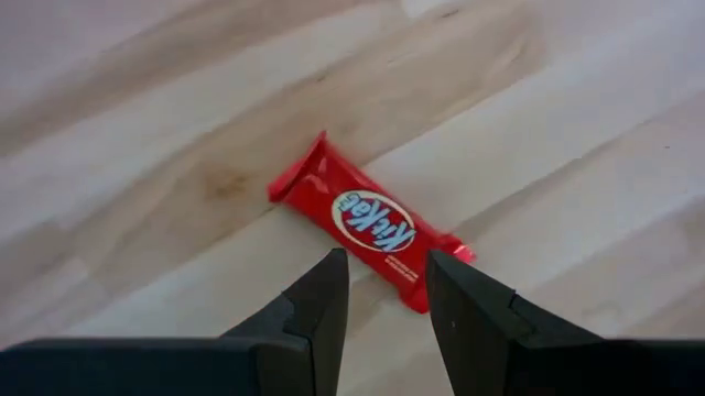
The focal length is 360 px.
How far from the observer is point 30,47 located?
0.441 ft

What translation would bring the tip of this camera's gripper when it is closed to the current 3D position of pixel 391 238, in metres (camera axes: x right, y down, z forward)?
(0.005, -0.004, 0.039)

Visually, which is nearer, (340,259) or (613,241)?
(340,259)

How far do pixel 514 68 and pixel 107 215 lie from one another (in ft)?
0.60

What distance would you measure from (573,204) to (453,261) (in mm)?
105

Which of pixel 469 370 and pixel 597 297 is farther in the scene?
pixel 597 297

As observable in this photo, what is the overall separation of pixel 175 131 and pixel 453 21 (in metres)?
0.12

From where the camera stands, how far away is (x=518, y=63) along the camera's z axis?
0.15 meters

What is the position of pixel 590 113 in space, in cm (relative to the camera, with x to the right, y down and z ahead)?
(10.6, -3.9, 15.9)

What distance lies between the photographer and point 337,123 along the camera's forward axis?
150 mm

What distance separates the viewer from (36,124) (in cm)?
13.9

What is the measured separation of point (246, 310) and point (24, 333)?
9.3 cm

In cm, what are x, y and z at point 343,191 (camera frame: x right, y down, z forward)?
(-0.5, -0.4, 14.3)

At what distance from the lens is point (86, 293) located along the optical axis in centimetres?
15.1

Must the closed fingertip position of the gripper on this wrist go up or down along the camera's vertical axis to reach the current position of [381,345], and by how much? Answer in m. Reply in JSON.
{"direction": "down", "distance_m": 0.049}

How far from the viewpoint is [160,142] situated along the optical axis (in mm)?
144

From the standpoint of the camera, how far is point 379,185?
155mm

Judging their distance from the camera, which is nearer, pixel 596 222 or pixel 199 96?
pixel 199 96

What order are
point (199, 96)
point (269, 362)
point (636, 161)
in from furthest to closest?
point (636, 161)
point (199, 96)
point (269, 362)

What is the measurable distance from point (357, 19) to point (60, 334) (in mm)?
184

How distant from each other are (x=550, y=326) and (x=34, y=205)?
18.5 cm

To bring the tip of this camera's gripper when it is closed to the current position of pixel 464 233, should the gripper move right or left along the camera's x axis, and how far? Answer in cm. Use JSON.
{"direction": "right", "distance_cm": 3.9}

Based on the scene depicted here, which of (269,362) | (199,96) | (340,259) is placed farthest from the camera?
(199,96)

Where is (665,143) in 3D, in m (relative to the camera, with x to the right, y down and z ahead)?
(0.145, -0.027, 0.165)

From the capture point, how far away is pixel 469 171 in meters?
0.16

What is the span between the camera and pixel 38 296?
0.15 meters

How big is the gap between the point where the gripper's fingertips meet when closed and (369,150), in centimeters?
5.9
